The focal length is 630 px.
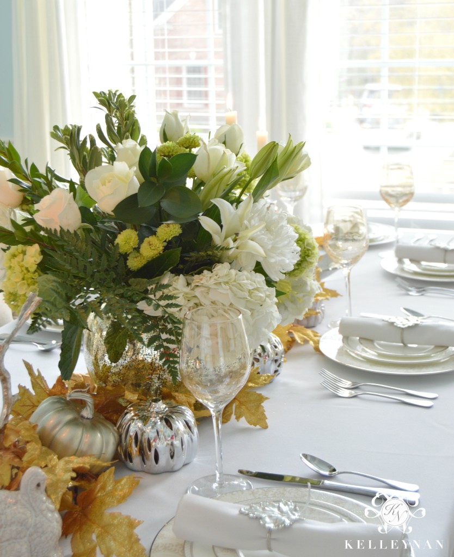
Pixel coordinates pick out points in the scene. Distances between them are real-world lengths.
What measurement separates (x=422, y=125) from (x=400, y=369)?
2.40 metres

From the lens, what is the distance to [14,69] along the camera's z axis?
354cm

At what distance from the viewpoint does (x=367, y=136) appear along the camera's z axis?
3.30 meters

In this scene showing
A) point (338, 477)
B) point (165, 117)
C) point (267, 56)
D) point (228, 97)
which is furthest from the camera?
point (267, 56)

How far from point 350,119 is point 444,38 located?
58 cm

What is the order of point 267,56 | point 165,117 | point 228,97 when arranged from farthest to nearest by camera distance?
point 267,56 > point 228,97 > point 165,117

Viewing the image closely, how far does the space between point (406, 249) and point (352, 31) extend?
1.91 metres

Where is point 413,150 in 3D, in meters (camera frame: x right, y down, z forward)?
(0.97, -0.66, 3.26)

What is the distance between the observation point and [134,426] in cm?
81

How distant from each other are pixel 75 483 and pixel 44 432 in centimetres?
8

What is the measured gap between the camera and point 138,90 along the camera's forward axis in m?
3.62

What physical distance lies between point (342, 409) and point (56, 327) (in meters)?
0.63

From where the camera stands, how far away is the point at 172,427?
81 centimetres

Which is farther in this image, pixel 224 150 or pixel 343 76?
pixel 343 76

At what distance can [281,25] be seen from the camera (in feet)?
9.90

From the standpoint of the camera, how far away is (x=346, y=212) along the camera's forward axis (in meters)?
1.27

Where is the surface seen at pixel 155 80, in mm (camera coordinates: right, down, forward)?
(-406, -1134, 3590)

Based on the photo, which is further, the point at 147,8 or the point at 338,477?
the point at 147,8

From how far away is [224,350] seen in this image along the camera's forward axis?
69 centimetres

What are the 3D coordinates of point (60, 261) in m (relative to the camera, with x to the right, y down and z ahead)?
(-0.20, -0.02, 0.76)

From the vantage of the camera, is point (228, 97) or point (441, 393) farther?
point (228, 97)

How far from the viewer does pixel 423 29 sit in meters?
3.04

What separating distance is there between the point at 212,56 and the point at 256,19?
45 centimetres
